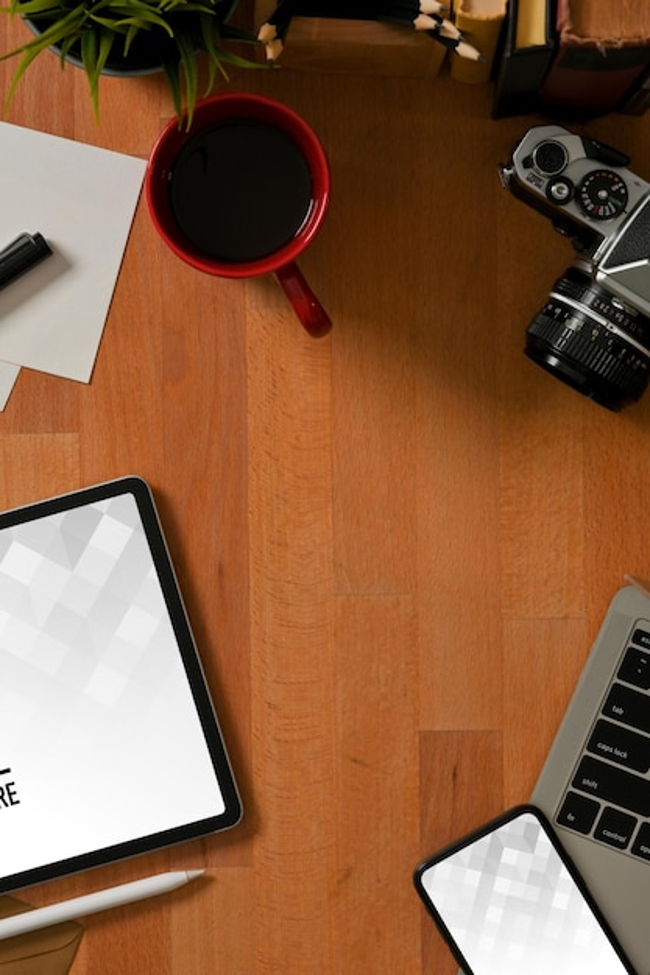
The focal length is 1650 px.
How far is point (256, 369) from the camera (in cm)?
82.6
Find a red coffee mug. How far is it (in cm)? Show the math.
Pixel: (286, 249)
Opposite edges: (198, 103), (320, 334)
Apparent size = √((320 − 198)² + (334 − 103)²) = 261 px
Real size ≈ 12.2 cm
Depth = focal length × real size ÷ apparent size = 1650 × 12.2 ÷ 261 = 77.1 cm
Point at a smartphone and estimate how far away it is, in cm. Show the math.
Pixel: (518, 904)
Opposite edges: (437, 854), (635, 974)
Apparent size = √((635 − 437)² + (974 − 854)²) = 232 px
Real size ≈ 11.5 cm
Depth = focal length × real size ÷ apparent size = 1650 × 11.5 ÷ 232 = 81.8 cm
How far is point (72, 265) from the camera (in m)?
0.817
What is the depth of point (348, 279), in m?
0.822
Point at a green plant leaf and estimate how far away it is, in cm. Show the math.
Pixel: (189, 73)
Opposite edges: (183, 35), (190, 125)
Apparent size = √((190 − 183)² + (125 − 35)²) = 90 px
Real size ≈ 4.0 cm
Depth = focal length × real size ÷ apparent size = 1650 × 4.0 ÷ 90 = 73.3 cm
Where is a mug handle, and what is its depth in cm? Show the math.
Pixel: (303, 301)
Opposite edges: (282, 267), (325, 334)
Apparent size = √((325 − 282)² + (334 − 267)²) = 80 px
Real size ≈ 3.7 cm
Depth = focal length × real size ÷ apparent size = 1650 × 3.7 ÷ 80 = 76.3 cm
